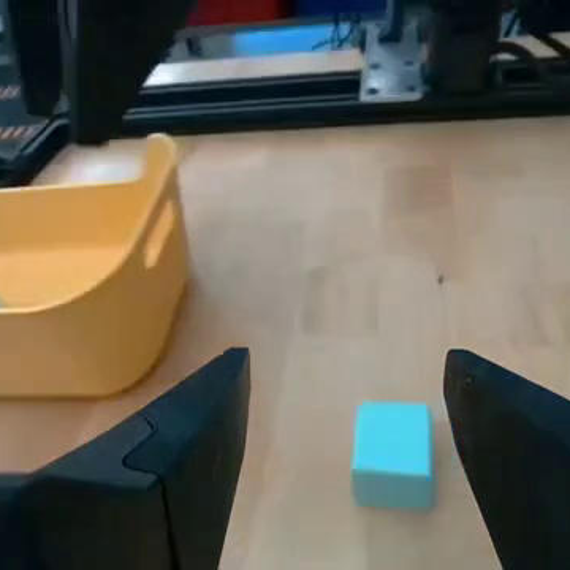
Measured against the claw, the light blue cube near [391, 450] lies right.
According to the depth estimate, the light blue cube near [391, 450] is 193mm from the camera.
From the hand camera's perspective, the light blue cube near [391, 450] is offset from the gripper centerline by 67mm down.
